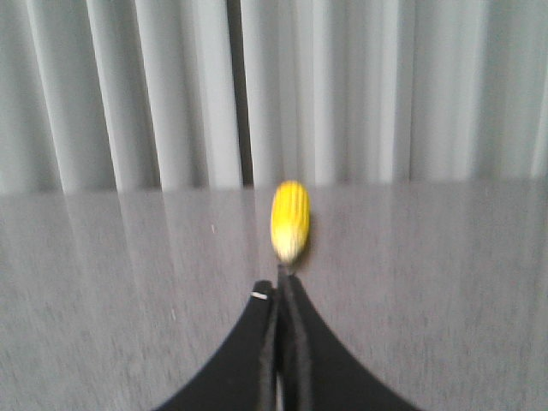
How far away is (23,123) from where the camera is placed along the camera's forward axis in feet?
2.590

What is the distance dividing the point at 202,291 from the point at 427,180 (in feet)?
1.651

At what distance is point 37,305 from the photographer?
41.5 cm

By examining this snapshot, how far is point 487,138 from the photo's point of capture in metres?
0.728

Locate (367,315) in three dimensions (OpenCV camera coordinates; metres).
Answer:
(0.084, 0.104, 0.369)

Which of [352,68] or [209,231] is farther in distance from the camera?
[352,68]

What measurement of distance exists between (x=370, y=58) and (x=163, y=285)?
1.614 feet

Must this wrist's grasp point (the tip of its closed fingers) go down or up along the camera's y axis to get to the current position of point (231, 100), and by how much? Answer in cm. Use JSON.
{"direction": "up", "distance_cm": 19.7}

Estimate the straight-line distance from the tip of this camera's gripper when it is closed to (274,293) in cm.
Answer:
1.6

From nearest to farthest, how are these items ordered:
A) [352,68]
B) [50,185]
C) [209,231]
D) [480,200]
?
[209,231] → [480,200] → [352,68] → [50,185]

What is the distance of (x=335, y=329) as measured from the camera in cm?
35.3

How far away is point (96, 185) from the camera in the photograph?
0.816m

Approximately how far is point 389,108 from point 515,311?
419 millimetres

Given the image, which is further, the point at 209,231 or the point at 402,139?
the point at 402,139

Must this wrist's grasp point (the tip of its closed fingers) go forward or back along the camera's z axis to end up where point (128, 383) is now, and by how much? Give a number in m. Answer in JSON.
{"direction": "forward", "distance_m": 0.191}

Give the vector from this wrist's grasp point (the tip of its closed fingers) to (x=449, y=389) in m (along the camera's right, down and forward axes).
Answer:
(0.116, 0.097, 0.168)

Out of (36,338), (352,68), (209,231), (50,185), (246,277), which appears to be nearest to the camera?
(36,338)

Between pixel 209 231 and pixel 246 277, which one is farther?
pixel 209 231

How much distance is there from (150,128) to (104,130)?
0.285ft

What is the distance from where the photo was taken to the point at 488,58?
67.8cm

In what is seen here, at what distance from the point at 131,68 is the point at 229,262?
1.467 ft

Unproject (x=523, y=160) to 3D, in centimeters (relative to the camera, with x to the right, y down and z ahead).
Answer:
(43.3, -6.0, 73.0)

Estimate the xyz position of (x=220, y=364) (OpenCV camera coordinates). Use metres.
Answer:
(-0.009, 0.030, 0.074)

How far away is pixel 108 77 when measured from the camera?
2.400 ft

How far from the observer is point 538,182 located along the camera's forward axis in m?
0.714

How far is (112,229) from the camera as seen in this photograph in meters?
0.607

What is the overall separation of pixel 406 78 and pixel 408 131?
0.298ft
